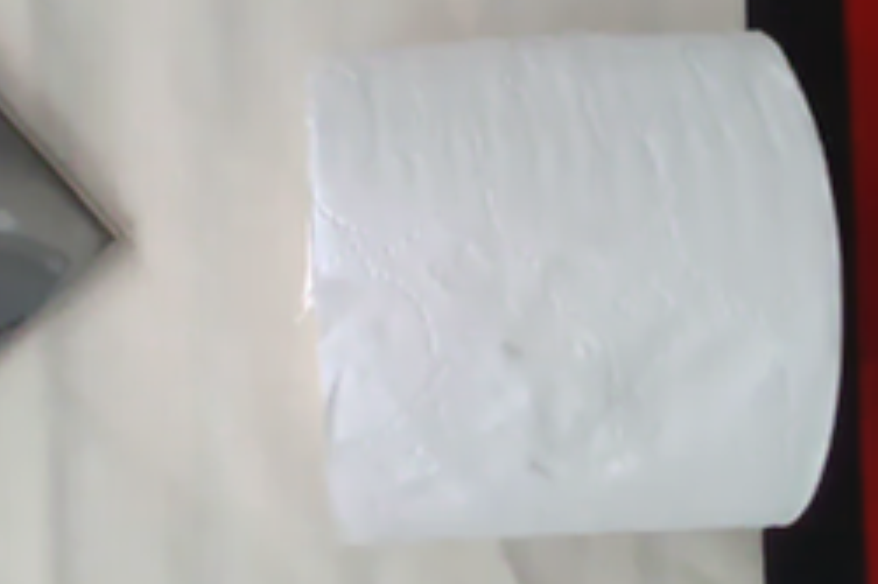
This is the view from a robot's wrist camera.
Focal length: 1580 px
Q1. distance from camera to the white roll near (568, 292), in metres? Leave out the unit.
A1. 0.323

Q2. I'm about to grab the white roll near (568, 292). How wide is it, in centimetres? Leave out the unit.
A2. 10.9

